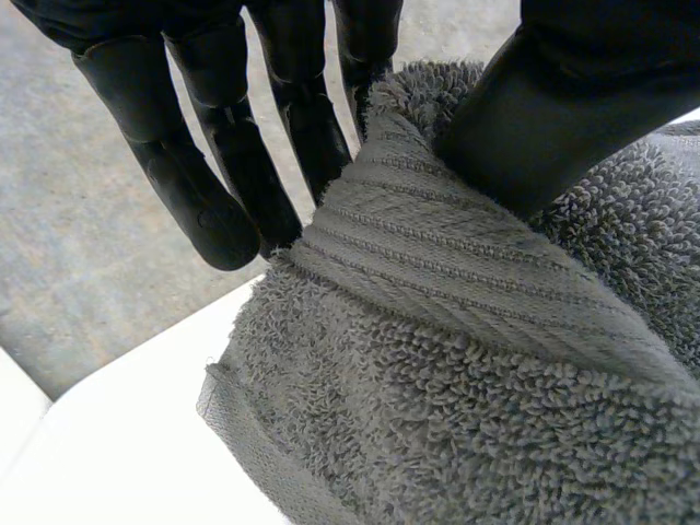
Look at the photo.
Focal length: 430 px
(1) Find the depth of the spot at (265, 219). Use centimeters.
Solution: Roughly 14.0 centimeters from the viewpoint.
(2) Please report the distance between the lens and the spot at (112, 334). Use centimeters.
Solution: 62.8 centimeters from the camera.
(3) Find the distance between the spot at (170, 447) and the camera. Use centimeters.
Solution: The spot at (170, 447) sits about 35.9 centimeters away.
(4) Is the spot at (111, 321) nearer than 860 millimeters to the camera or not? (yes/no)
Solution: Yes
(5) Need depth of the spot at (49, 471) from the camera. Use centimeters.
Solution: Depth: 42.3 centimeters.
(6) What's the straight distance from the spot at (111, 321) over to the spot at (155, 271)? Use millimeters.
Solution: approx 97 millimeters
